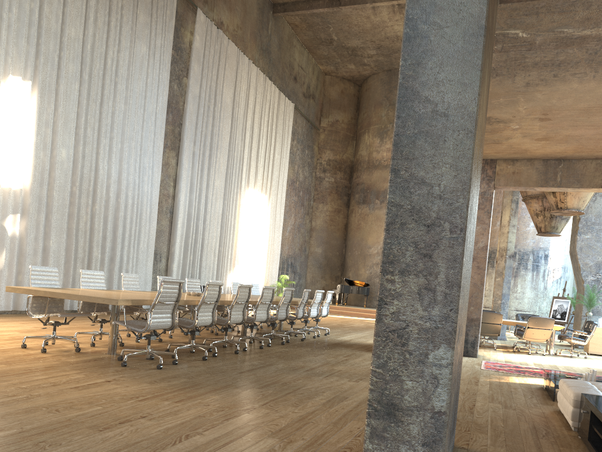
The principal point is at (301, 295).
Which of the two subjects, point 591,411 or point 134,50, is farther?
point 134,50

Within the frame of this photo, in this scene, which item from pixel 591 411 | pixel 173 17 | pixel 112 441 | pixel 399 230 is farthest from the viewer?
pixel 173 17

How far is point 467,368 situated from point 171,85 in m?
11.0

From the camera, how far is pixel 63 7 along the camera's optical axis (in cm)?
1046

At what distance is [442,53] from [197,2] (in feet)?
47.7

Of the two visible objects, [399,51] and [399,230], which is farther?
[399,51]

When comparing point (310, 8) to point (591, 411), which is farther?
point (310, 8)

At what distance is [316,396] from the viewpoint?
511 centimetres

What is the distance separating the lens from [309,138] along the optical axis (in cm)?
2436

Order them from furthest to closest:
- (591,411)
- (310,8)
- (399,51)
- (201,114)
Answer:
(399,51) > (310,8) > (201,114) > (591,411)

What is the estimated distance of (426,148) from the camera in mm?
2849

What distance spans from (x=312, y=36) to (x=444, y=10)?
69.4 ft

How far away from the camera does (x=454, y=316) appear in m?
2.79

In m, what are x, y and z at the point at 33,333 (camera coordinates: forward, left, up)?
(7.73, 4.00, -0.56)

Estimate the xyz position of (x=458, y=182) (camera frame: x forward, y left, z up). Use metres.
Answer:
(2.79, -0.85, 0.61)

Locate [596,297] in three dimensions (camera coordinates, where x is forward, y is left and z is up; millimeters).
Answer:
(14541, -8314, -44)

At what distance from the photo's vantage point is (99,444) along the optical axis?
3156mm

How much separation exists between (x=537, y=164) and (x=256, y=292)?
6.64 meters

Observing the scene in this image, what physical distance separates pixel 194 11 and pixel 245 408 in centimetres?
1411

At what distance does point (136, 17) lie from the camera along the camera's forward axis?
12365 millimetres

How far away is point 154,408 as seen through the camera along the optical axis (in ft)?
13.5

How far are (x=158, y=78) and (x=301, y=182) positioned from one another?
11243 mm

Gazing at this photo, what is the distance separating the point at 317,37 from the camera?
71.7 feet
